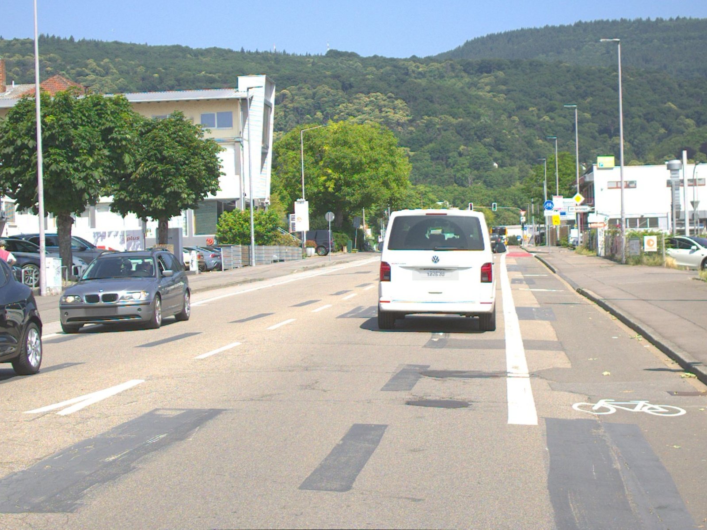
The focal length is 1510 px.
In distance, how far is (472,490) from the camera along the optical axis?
939 centimetres

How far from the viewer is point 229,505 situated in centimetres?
880

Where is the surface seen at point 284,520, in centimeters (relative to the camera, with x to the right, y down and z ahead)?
(-38, 140, 834)

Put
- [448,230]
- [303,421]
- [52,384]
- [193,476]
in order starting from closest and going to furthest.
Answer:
[193,476], [303,421], [52,384], [448,230]

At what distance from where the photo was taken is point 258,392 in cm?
1508

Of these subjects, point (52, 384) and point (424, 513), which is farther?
point (52, 384)

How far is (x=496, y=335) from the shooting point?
2354 cm

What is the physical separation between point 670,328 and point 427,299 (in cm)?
376

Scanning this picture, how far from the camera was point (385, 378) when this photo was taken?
1659 cm

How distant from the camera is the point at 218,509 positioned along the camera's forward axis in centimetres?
863

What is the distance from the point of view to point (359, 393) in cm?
1507

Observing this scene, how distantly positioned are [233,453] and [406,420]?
2392mm

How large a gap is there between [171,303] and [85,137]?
821 inches

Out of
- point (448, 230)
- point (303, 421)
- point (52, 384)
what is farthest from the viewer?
point (448, 230)

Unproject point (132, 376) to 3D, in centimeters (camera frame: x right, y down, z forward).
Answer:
(-242, 122, 1653)

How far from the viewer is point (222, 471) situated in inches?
394

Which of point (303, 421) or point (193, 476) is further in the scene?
point (303, 421)

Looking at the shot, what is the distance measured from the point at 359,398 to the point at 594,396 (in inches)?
97.3

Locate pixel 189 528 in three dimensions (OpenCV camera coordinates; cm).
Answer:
(-88, 140, 807)

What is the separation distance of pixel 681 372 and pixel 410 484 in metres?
8.64

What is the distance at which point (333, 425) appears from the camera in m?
12.5

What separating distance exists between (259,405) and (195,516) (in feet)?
17.6
